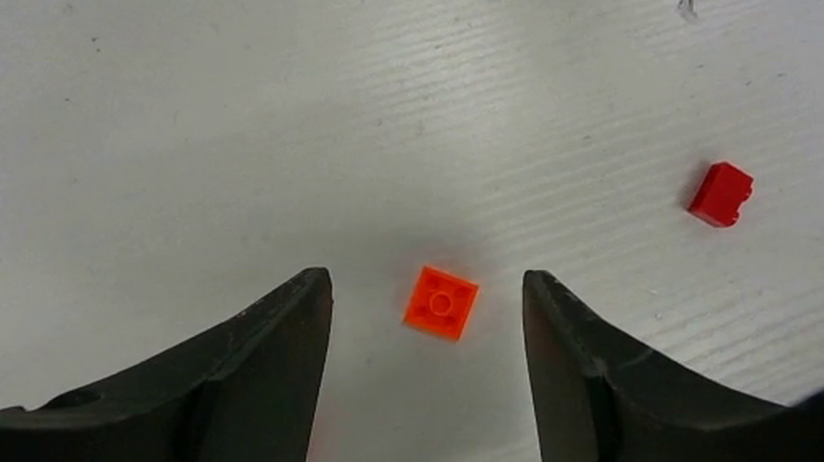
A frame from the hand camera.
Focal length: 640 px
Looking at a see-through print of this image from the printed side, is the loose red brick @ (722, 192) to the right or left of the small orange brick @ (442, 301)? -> Right
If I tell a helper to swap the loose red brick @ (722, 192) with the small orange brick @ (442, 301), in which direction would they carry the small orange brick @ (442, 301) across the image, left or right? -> Right
